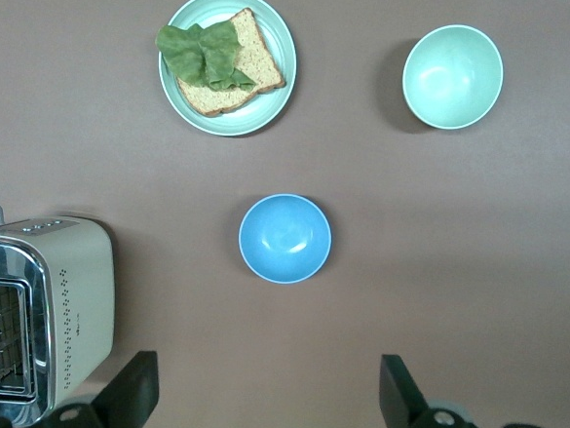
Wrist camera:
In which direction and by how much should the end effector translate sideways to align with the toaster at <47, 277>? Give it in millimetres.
left: 288 millimetres
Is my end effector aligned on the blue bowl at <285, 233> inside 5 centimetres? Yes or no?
yes
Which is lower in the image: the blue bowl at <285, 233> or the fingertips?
the fingertips
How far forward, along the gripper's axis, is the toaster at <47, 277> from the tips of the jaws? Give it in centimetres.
28.7 centimetres
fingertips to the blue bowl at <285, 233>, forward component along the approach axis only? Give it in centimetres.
43.8 centimetres
